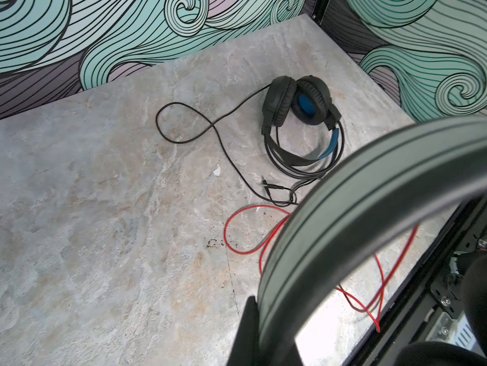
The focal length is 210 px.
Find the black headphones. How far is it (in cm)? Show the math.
Location: (305, 95)
Edge pixels: (263, 120), (338, 120)
Apparent size = 338 − 263 = 75 px
True size ≈ 17.3 cm
Depth = focal length × true size / apparent size = 210 × 17.3 / 75 = 48.4 cm
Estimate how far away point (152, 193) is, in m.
0.395
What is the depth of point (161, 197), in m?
0.395
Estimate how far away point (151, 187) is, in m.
0.399
